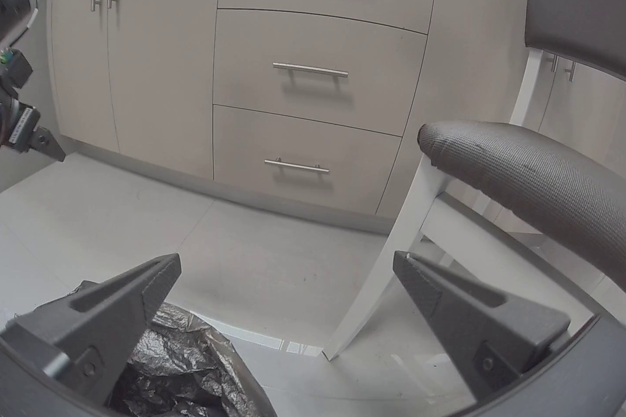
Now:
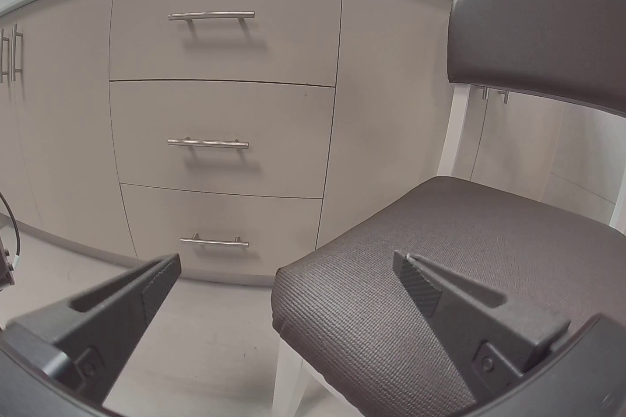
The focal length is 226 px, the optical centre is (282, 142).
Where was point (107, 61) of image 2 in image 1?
out of view
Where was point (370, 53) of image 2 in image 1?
[459, 10]
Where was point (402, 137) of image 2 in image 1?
[479, 92]
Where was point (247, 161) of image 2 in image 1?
[340, 91]
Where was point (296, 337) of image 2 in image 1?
[452, 158]
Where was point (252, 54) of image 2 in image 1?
out of view
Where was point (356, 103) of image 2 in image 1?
[443, 52]
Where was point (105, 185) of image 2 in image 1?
[197, 106]
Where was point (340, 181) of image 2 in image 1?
[420, 123]
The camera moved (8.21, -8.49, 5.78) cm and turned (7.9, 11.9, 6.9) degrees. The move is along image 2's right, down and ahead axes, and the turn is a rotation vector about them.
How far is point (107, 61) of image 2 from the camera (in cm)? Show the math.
Match in image 1: out of view, so can't triangulate
Depth by eye ≈ 37.0 cm
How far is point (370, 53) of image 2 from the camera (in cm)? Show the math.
Match in image 1: (459, 10)
Lens distortion: too large to triangulate
Depth by eye ≈ 38.4 cm
